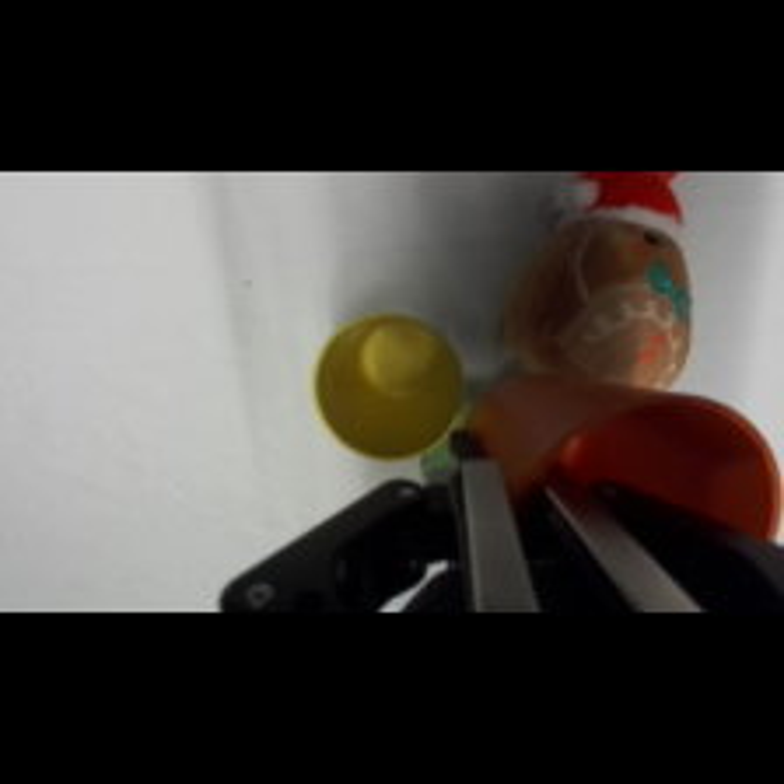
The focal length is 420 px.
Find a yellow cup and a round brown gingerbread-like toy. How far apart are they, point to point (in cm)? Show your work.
Yellow cup: pixel (386, 386), depth ≈ 29.1 cm
Round brown gingerbread-like toy: pixel (607, 299), depth ≈ 19.2 cm
Gap in the image plane ≈ 10.8 cm
Depth gap = 29.1 − 19.2 = 9.9 cm
Distance = √(gap in the image plane² + depth gap²) = √(10.8² + 9.9²) = 14.7 cm
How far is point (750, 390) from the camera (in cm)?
27.0
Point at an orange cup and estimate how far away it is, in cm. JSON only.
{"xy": [701, 456], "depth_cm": 13.7}
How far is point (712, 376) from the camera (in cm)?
27.0
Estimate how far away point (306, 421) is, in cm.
30.7
